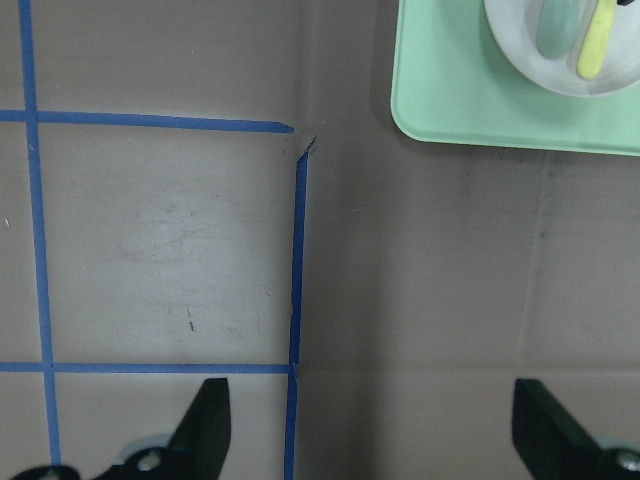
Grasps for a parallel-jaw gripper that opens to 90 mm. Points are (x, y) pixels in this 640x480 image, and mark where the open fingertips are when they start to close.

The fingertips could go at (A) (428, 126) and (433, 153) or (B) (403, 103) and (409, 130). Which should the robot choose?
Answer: A

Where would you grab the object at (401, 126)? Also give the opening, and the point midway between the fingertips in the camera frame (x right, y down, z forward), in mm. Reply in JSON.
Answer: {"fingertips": [[455, 157], [466, 126]], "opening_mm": 30, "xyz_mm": [130, -94, 438]}

